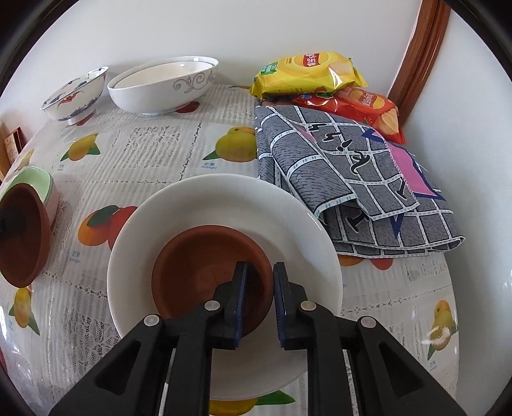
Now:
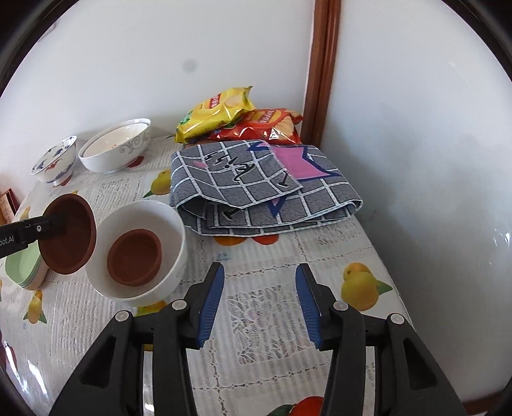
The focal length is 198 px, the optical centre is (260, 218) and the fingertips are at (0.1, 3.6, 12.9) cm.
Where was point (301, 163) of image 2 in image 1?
[412, 171]
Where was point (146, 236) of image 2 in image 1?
[234, 241]
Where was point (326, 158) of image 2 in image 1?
[428, 173]
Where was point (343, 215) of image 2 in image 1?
[445, 248]
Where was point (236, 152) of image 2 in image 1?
[349, 132]
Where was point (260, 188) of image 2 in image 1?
[382, 193]
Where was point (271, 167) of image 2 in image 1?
[386, 166]
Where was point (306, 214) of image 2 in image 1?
[423, 241]
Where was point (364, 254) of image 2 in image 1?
[448, 291]
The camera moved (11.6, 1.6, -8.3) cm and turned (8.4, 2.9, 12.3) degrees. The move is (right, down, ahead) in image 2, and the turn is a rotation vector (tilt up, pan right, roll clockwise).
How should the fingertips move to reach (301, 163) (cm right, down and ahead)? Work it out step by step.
In image 1: (412, 171)
Lens distortion: too large to triangulate
Depth by eye: about 30.8 cm
Right of the camera: about 6.8 cm
Down from the camera: about -9.0 cm
From the fingertips = (right, down, depth) - fingertips = (6.8, -9.0, 30.8) - (0.1, 3.6, 12.9) = (6.7, -12.6, 17.9) cm
If I closed now, would that point be between the fingertips? no
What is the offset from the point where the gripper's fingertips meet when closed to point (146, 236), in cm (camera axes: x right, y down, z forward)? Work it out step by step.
In image 1: (234, 241)
Lens distortion: too large to triangulate
Depth by eye: about 19.8 cm
Right of the camera: about -12.9 cm
Down from the camera: about 2.1 cm
From the fingertips = (right, down, depth) - fingertips = (-12.9, 2.1, 19.8) - (0.1, 3.6, 12.9) = (-13.0, -1.5, 6.9) cm
If I closed now, would that point be between the fingertips? no
